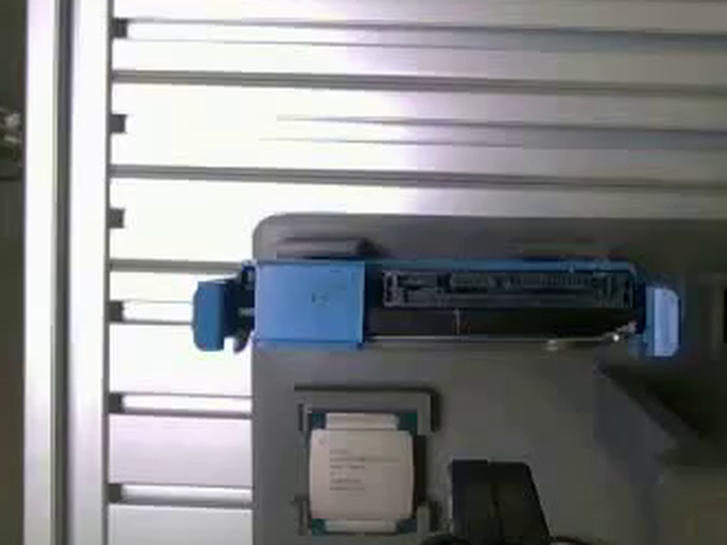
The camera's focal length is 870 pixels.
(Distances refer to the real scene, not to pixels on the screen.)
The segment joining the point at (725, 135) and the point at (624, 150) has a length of 4.3 centimetres.
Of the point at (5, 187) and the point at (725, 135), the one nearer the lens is the point at (725, 135).
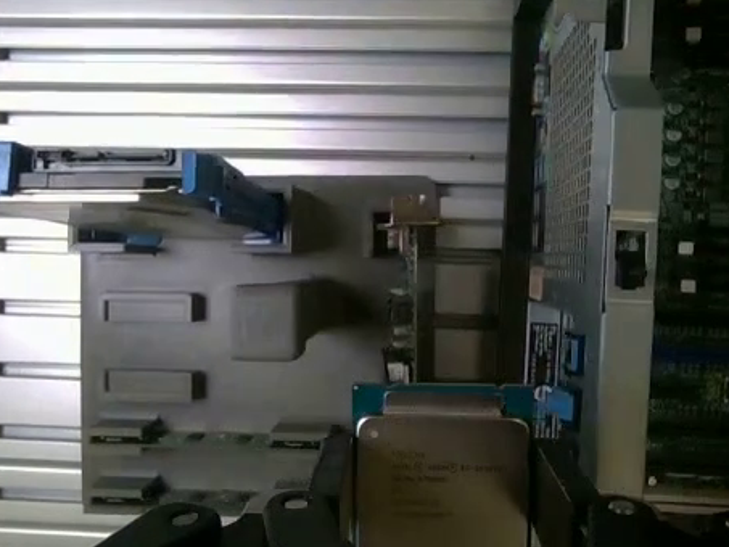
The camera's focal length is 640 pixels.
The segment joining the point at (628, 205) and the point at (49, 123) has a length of 35.5 centimetres.
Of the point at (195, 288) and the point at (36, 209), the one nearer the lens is the point at (36, 209).
